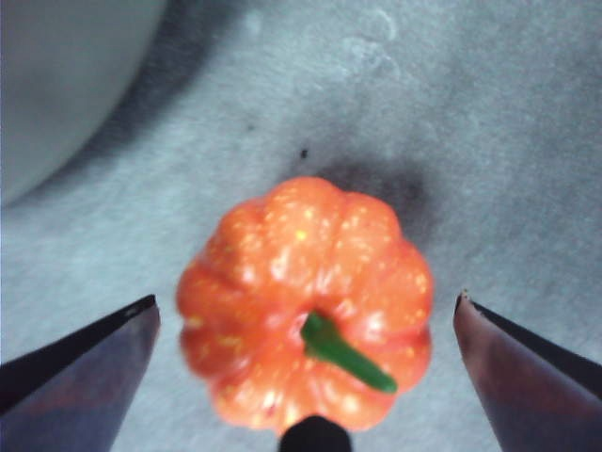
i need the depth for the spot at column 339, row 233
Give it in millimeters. 117 millimeters
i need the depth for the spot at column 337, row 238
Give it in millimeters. 117 millimeters
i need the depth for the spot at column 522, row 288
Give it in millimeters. 164 millimeters
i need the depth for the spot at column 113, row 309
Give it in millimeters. 180 millimeters
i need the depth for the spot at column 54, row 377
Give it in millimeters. 83 millimeters
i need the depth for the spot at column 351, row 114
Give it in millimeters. 168 millimeters
